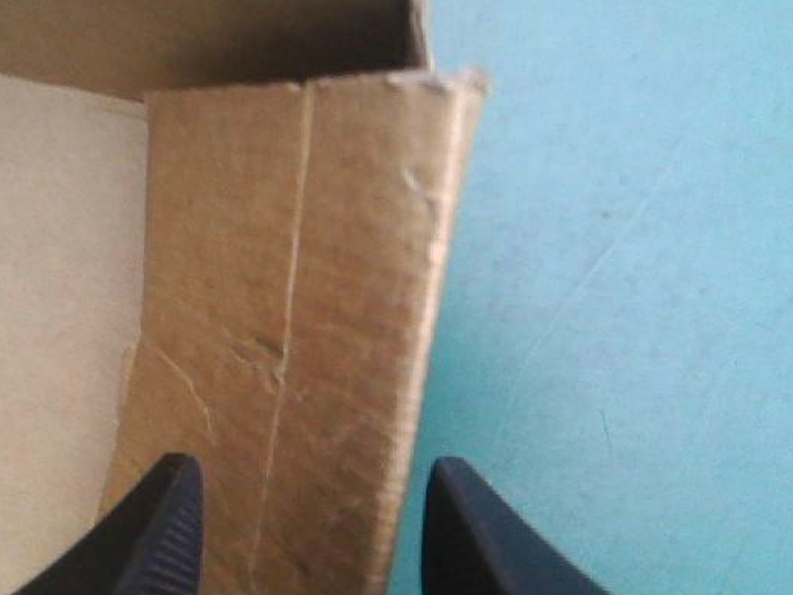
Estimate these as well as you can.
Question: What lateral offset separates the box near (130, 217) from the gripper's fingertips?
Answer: left: 0.048 m

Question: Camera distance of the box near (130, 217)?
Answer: 0.206 m

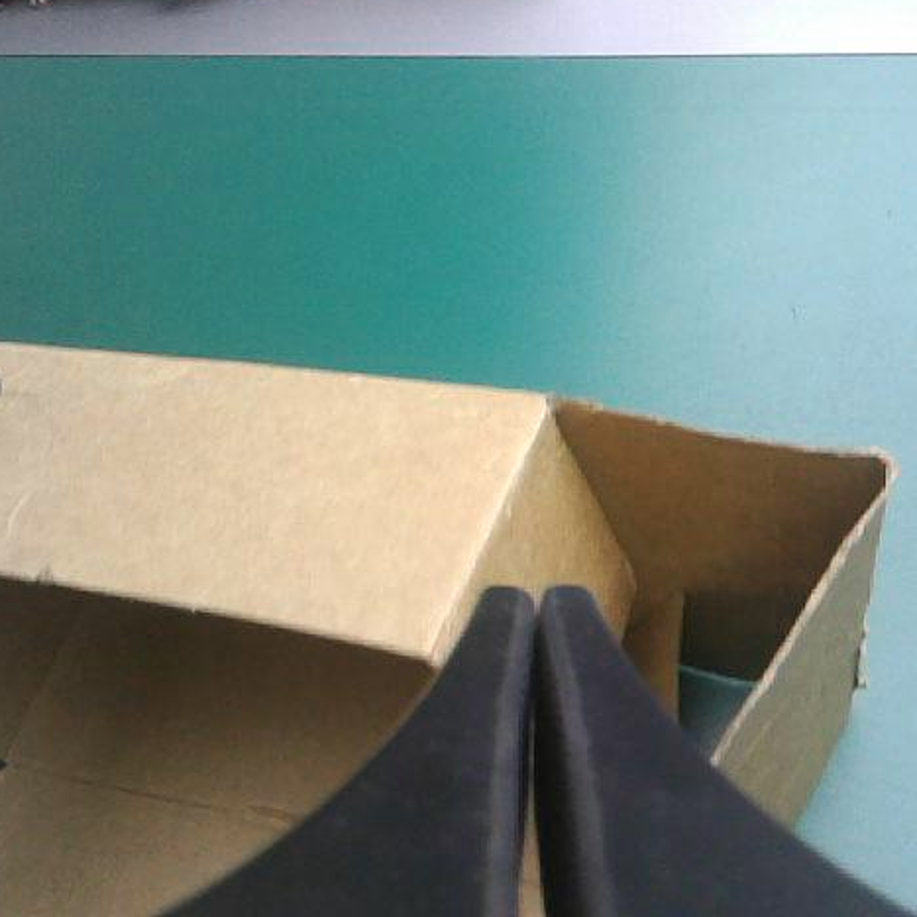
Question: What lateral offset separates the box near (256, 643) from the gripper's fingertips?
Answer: left: 0.131 m

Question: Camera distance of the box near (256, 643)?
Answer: 0.473 m

